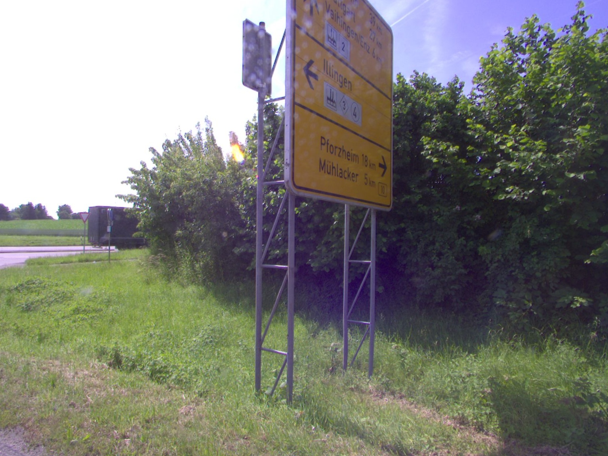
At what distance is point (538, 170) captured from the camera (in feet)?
20.6

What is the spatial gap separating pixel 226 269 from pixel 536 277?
7682mm

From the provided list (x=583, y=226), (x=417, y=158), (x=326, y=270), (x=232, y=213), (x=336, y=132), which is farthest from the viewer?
(x=232, y=213)

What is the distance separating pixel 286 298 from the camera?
8615 millimetres

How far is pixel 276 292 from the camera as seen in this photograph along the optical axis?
925 centimetres

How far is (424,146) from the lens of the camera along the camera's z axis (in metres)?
7.90

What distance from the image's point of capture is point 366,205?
5025 millimetres

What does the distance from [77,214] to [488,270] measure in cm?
2611

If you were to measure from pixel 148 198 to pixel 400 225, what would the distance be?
10286mm

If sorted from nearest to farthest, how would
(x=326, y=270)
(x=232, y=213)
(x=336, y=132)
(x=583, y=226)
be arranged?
(x=336, y=132)
(x=583, y=226)
(x=326, y=270)
(x=232, y=213)

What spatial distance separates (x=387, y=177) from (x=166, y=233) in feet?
35.4

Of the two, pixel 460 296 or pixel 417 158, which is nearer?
pixel 460 296

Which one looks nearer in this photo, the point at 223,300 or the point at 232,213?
the point at 223,300

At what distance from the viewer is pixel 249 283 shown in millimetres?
10217

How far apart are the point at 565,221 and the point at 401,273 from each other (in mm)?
3196

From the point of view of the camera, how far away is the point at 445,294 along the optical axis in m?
6.93

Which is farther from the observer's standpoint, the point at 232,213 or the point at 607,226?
the point at 232,213

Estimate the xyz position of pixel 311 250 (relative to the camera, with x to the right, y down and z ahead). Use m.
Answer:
(0.15, 0.48, 8.80)

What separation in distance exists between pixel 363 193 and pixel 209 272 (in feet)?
24.5

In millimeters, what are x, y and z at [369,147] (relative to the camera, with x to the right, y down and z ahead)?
(846, -1001, 5137)

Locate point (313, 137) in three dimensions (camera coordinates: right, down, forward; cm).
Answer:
(9, -87, 392)

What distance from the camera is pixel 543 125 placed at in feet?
20.9

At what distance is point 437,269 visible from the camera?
285 inches
